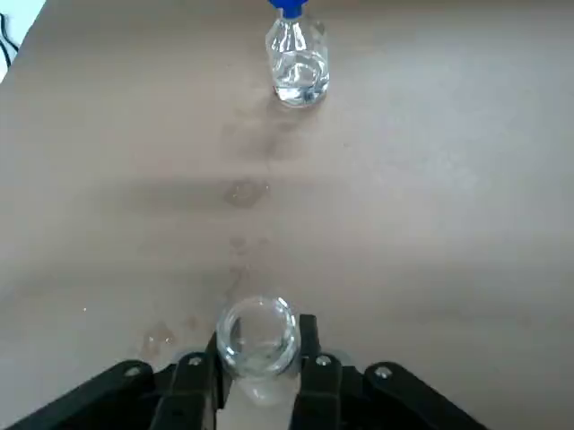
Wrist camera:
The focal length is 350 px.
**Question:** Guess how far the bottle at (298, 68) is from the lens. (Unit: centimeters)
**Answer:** 32.2 centimeters

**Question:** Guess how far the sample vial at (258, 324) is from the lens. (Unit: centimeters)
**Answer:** 12.8 centimeters

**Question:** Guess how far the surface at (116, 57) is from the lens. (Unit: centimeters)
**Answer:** 43.7 centimeters

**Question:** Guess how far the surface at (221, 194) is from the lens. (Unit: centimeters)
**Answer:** 32.2 centimeters

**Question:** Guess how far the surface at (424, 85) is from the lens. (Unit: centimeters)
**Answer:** 34.3 centimeters

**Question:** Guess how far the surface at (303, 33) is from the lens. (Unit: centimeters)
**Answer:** 29.9 centimeters

